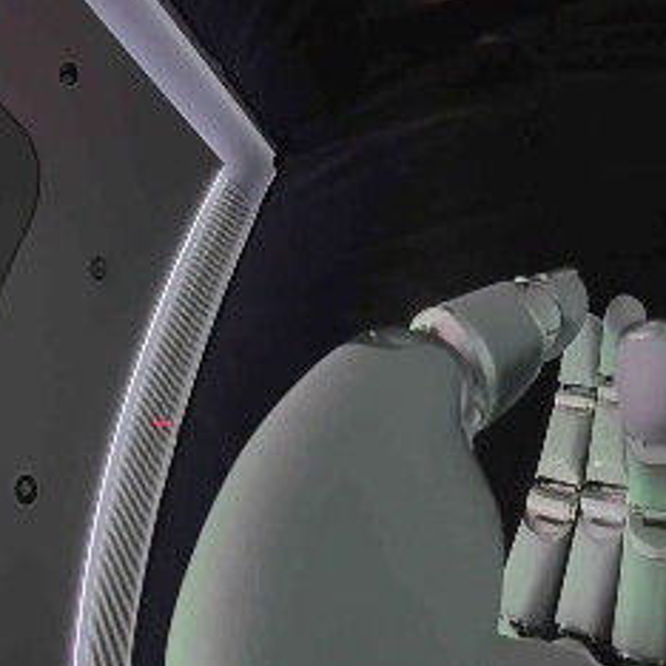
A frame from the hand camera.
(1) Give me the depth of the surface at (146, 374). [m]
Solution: 1.480 metres
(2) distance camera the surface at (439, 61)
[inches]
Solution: 49.6 inches
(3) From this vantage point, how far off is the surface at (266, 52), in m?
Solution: 1.457 metres
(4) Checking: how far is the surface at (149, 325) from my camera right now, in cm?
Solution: 150.6 centimetres
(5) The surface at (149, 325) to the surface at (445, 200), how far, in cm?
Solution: 114.6 centimetres
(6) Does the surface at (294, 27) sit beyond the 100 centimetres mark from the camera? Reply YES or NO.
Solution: YES
